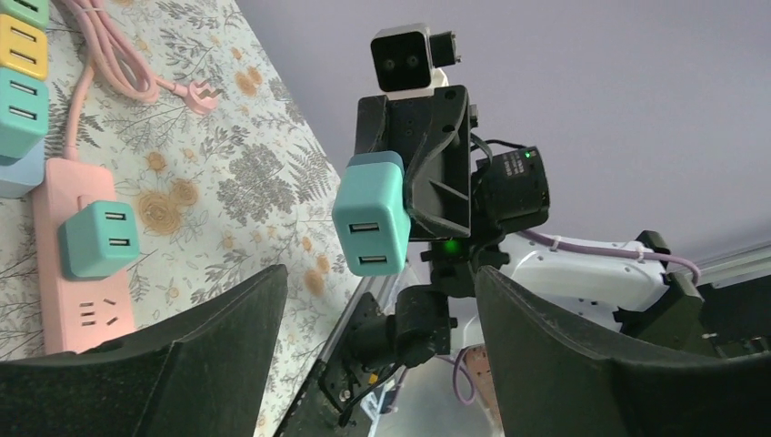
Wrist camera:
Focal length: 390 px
- Suppose the yellow cube charger gets flicked horizontally so it leaves the picture as soon as possible. Does it go left or right?
= left
- Where should a robot be, left or right of the teal plug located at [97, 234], to pull it away from the side edge of the picture it's nearest?
= right
- Suppose a check flags an error unless the yellow cube charger sits left of the gripper from the camera's view. Would the check pass?
= yes
- Would a line sliding down from the top of the photo reach the teal plug before the yellow cube charger?
= no
